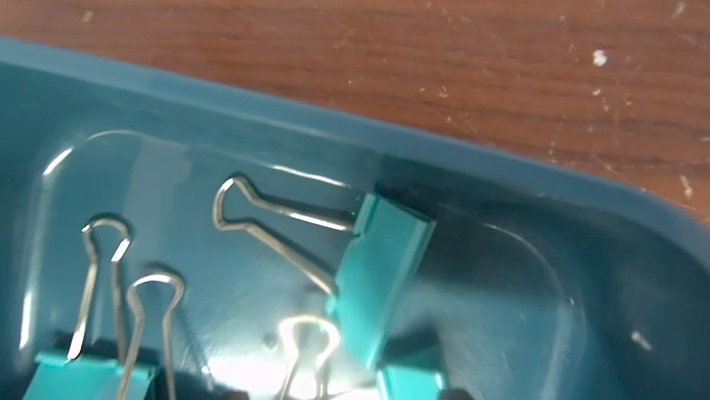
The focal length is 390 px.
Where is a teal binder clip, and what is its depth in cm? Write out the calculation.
Position in the image: (388, 230)
Edge pixels: (212, 212), (401, 294)
Apparent span = √((401 - 212)² + (294 - 212)²) = 206 px
Physical span ≈ 7.8 cm
Depth = focal length · physical span / apparent span = 390 · 7.8 / 206 = 14.8 cm
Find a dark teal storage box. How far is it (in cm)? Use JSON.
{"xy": [603, 323], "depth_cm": 13.3}
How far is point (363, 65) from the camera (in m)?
0.149
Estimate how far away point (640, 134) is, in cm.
13.6
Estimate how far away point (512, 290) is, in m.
0.143
